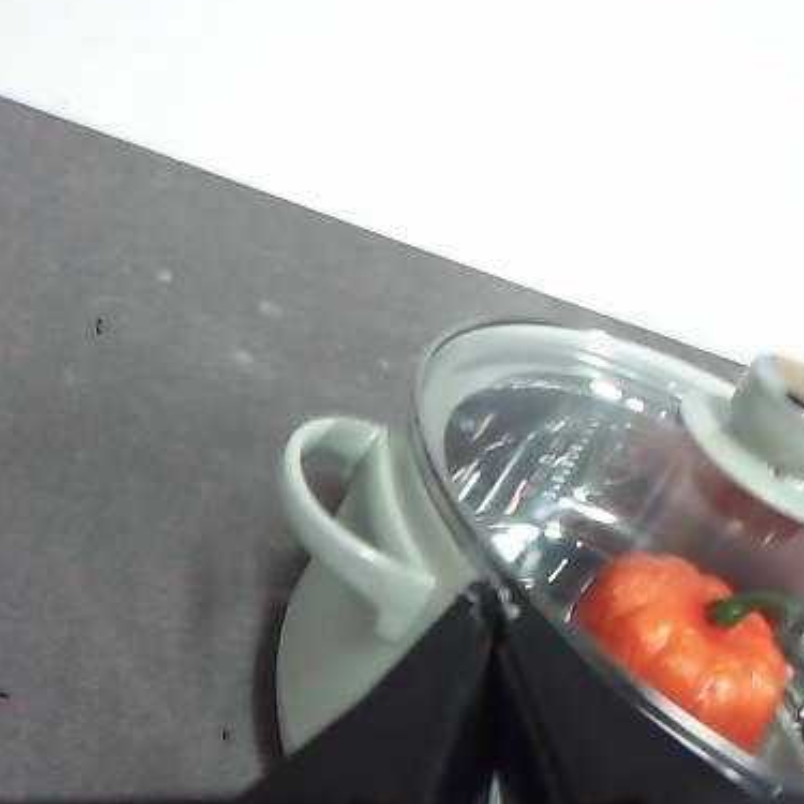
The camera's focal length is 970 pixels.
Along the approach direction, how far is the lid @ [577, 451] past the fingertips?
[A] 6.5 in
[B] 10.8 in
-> [B]
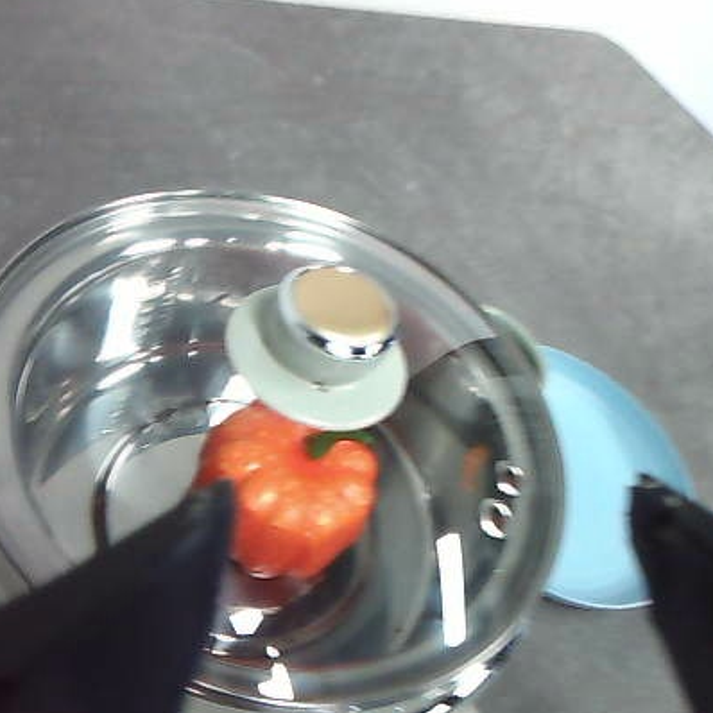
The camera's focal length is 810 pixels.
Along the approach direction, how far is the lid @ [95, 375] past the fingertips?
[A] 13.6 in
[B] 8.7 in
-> [B]
